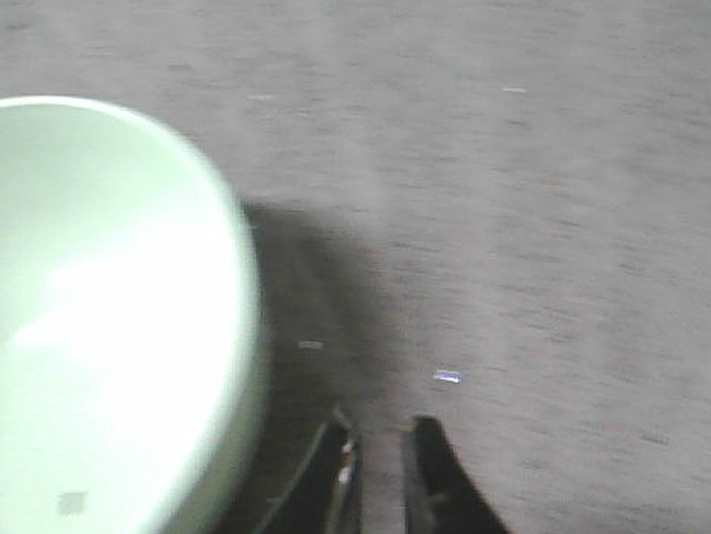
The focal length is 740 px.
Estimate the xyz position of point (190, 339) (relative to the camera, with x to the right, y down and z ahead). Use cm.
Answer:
(-6.8, 2.9, 30.5)

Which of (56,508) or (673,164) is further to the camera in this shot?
(673,164)

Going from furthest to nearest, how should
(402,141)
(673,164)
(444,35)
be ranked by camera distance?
(444,35)
(402,141)
(673,164)

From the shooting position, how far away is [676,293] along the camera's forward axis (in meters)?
0.294

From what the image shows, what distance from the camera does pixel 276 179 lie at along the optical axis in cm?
36.8

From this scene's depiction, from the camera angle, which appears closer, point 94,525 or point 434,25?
point 94,525

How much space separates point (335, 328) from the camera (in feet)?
1.033

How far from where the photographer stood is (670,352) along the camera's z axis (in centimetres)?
28.1

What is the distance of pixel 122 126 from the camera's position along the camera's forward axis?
0.874ft

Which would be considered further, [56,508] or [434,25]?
[434,25]

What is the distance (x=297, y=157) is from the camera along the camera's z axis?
0.374 metres

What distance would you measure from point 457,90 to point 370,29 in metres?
0.072

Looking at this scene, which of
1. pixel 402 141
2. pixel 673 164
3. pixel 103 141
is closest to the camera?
pixel 103 141

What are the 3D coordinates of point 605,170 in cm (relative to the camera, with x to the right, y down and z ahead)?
(11.3, -4.3, 33.3)

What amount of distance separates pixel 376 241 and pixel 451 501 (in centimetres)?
23.5

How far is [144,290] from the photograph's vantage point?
315 mm

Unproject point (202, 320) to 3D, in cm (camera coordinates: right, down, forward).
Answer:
(-6.1, 2.1, 29.7)

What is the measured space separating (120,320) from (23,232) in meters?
0.053

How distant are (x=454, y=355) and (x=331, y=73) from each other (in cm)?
18.3

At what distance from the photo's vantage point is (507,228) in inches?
12.84

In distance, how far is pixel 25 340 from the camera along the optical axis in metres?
0.326

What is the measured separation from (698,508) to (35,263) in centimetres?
27.3

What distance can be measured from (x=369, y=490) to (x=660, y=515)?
101mm
